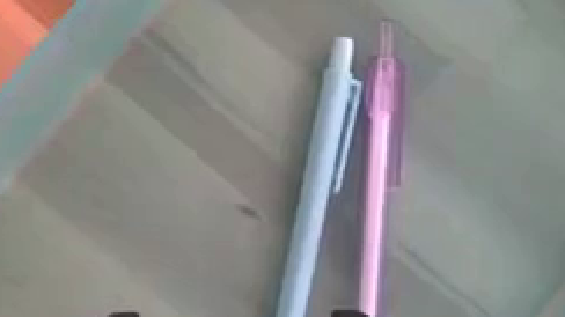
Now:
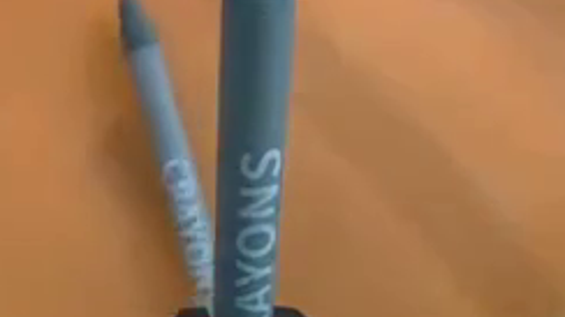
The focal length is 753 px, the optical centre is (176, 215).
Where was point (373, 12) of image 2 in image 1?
out of view
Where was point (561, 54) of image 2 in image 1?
out of view
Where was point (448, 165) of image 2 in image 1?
out of view
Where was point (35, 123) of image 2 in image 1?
out of view
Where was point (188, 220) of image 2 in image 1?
out of view
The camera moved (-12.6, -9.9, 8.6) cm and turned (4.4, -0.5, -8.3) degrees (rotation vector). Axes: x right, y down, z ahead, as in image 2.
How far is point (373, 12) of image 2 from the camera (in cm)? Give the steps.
In image 1: out of view, so can't triangulate
Depth ~ 17.0 cm
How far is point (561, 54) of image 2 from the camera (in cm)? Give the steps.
In image 1: out of view, so can't triangulate
Depth ~ 17.2 cm
